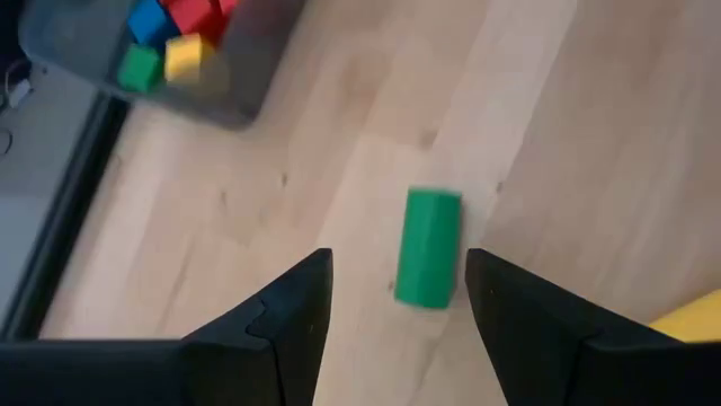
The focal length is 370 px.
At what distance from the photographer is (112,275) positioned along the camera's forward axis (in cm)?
28.6

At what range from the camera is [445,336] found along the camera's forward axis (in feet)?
0.67

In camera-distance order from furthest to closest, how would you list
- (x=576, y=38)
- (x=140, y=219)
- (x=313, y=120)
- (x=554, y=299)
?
1. (x=140, y=219)
2. (x=313, y=120)
3. (x=576, y=38)
4. (x=554, y=299)

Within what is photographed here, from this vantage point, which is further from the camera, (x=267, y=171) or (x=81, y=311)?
(x=81, y=311)

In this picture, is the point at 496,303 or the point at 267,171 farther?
the point at 267,171

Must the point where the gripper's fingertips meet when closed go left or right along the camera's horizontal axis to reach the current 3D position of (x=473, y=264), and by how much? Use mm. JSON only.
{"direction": "right", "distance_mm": 19}

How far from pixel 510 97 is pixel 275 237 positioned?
17.0cm

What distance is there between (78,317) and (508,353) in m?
0.34

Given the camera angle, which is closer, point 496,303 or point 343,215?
point 496,303

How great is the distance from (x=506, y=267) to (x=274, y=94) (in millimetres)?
220

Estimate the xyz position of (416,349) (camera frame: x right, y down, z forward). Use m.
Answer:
(0.030, 0.081, 0.207)

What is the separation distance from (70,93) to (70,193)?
0.09m

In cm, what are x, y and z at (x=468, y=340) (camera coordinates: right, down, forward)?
(5.7, 7.3, 19.9)

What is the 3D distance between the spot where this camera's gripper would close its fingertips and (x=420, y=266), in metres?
0.07

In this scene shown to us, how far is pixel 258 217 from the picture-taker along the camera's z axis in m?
0.25

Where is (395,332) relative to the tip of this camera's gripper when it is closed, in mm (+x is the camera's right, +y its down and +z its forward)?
(9, 54, 103)

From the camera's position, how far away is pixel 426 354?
205mm

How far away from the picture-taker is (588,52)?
19.9 centimetres

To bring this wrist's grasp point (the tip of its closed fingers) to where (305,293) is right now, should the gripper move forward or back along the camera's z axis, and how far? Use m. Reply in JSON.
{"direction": "back", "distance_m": 0.032}

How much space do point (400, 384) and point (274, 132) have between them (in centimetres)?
18.1

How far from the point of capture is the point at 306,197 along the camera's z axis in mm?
242

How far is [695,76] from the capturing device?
18.2cm

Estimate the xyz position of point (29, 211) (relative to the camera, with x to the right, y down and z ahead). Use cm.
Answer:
(-29.2, 0.4, 31.6)

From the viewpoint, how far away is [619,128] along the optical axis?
0.623 ft

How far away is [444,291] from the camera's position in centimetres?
18.3

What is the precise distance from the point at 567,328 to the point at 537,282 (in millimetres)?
20

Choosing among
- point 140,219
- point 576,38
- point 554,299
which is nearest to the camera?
point 554,299
